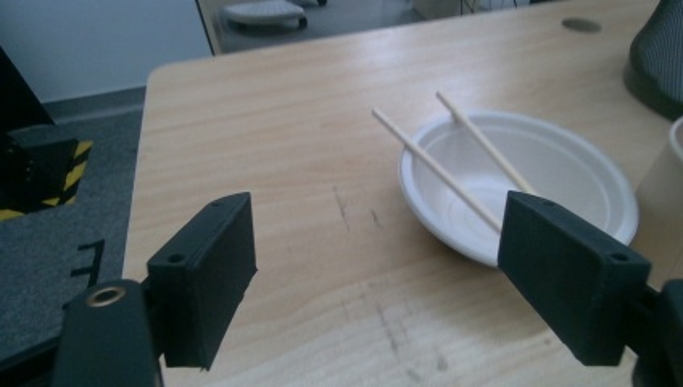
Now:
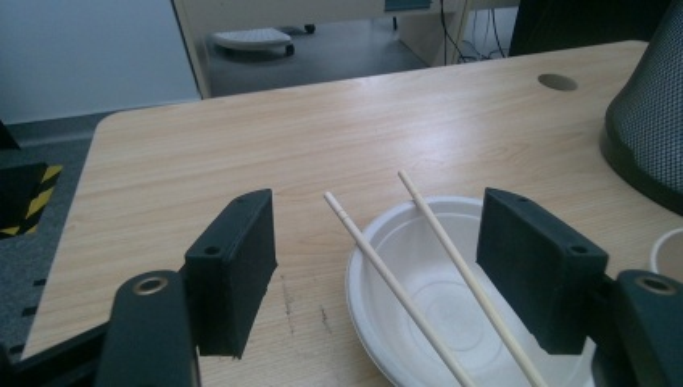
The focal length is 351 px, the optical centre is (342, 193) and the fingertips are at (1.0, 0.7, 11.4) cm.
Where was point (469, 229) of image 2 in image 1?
[505, 141]
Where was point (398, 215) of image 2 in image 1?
[439, 126]
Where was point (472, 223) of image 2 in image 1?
[508, 134]
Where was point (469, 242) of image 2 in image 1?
[510, 151]
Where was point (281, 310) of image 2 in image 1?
[336, 213]
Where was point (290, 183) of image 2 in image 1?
[332, 116]
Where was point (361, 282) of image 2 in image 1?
[413, 176]
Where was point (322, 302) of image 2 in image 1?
[372, 206]
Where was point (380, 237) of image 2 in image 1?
[426, 143]
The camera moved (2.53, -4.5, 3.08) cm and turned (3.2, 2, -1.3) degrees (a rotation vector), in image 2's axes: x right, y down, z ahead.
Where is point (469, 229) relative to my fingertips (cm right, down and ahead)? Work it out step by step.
Match in image 1: (505, 141)
Lens distortion: small
Corrected for the turn = (505, 141) rotated by (-3.2, -2, 1.3) degrees = (490, 165)
Shift in y = 165 - 229 = -64 px
Pixels from centre = 165 - 193 = -28 px
Depth = (focal length * move down - pixels from centre * move ahead) / shift = (351 * (-4.5) - (-28) * 3.08) / (-64) = (-1579.5 - (-86.24)) / (-64) = -1493.26 / (-64) = 23.3 cm
Right of the camera = (x - centre x) * depth / focal length = (469 - 342) * 23.3 / 351 = 8.4 cm
Down from the camera = (y - centre y) * depth / focal length = (229 - 193) * 23.3 / 351 = 2.4 cm
Offset = (right, down, depth) - fingertips = (8.4, 2.4, 23.3) - (1.0, 0.7, 11.4) = (7.4, 1.7, 11.9) cm
Between the fingers? no
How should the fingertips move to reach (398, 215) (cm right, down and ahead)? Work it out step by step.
Match in image 1: (439, 126)
Lens distortion: small
Corrected for the turn = (439, 126) rotated by (-3.2, -2, 1.3) degrees = (426, 149)
Shift in y = 149 - 215 = -66 px
Pixels from centre = 149 - 193 = -44 px
Depth = (focal length * move down - pixels from centre * move ahead) / shift = (351 * (-4.5) - (-44) * 3.08) / (-66) = (-1579.5 - (-135.52)) / (-66) = -1443.98 / (-66) = 21.9 cm
Right of the camera = (x - centre x) * depth / focal length = (398 - 342) * 21.9 / 351 = 3.5 cm
Down from the camera = (y - centre y) * depth / focal length = (215 - 193) * 21.9 / 351 = 1.4 cm
Offset = (right, down, depth) - fingertips = (3.5, 1.4, 21.9) - (1.0, 0.7, 11.4) = (2.5, 0.7, 10.5) cm
Between the fingers? no
